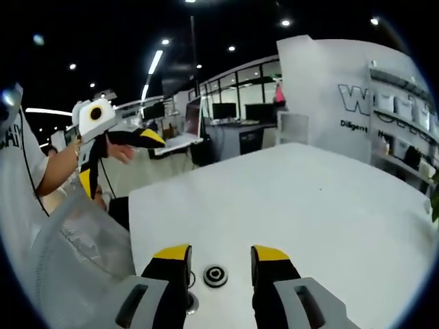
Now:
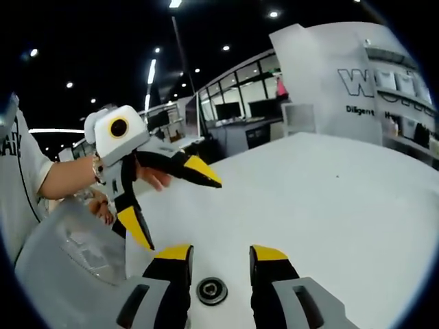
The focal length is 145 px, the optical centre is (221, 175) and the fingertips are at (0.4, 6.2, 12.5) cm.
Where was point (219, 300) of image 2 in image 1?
[223, 283]
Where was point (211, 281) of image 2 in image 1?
[216, 267]
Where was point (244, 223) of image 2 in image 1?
[239, 222]
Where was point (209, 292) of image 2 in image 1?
[214, 276]
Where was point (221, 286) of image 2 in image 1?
[223, 272]
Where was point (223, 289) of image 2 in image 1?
[225, 275]
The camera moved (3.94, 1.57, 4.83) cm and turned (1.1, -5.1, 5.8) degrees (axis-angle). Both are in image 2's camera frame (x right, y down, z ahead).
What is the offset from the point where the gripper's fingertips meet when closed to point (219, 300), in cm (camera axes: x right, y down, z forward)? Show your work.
Match in image 1: (223, 283)
Lens distortion: too large to triangulate
Depth ≈ 13.4 cm
Right of the camera ≈ -0.2 cm
Down from the camera ≈ 16.0 cm
Offset = (right, down, depth) - fingertips = (-0.2, 16.0, 13.4) - (0.4, 6.2, 12.5) = (-0.6, 9.8, 0.9) cm
Is that point where the fingertips would close? no
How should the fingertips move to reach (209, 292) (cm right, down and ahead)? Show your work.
Match in image 1: (214, 276)
Lens distortion: too large to triangulate
Depth ≈ 14.4 cm
Right of the camera ≈ -1.5 cm
Down from the camera ≈ 15.3 cm
Offset = (right, down, depth) - fingertips = (-1.5, 15.3, 14.4) - (0.4, 6.2, 12.5) = (-1.9, 9.1, 1.9) cm
Is that point where the fingertips would close? no
